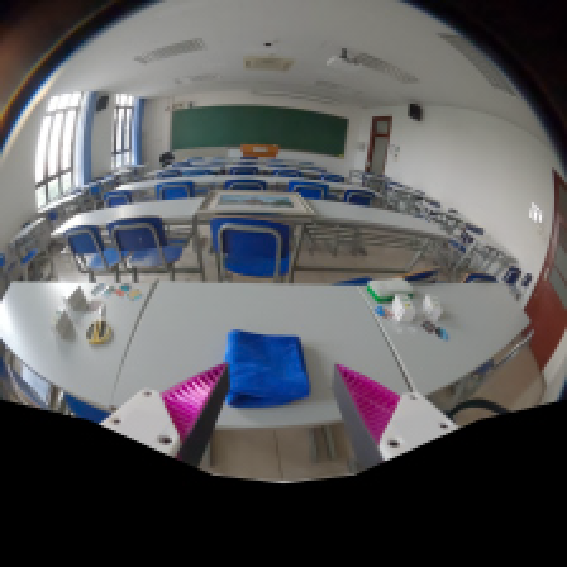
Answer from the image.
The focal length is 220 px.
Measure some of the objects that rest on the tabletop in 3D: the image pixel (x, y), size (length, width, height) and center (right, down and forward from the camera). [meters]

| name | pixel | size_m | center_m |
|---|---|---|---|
| blue folded towel | [264, 370] | [0.140, 0.139, 0.044] | [-0.033, 0.154, 0.382] |

